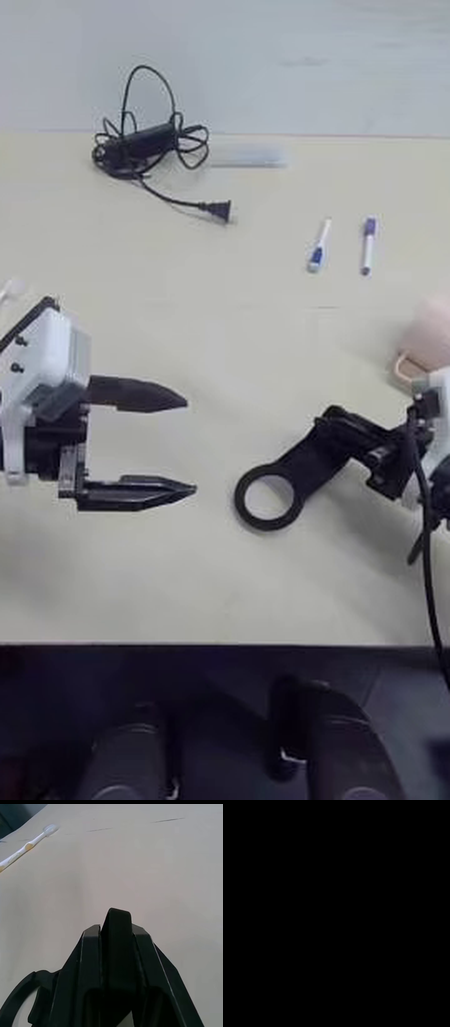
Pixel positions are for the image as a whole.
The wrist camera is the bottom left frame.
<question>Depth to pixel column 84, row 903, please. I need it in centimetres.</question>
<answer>20.0cm</answer>
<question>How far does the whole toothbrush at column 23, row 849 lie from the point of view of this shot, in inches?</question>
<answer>16.6in</answer>
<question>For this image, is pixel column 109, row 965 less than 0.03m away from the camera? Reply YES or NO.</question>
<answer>NO</answer>
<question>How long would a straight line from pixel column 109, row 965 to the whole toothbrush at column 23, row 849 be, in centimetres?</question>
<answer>45.1cm</answer>
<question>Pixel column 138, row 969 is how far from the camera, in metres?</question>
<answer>0.063m</answer>
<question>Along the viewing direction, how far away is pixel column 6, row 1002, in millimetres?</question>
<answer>130mm</answer>
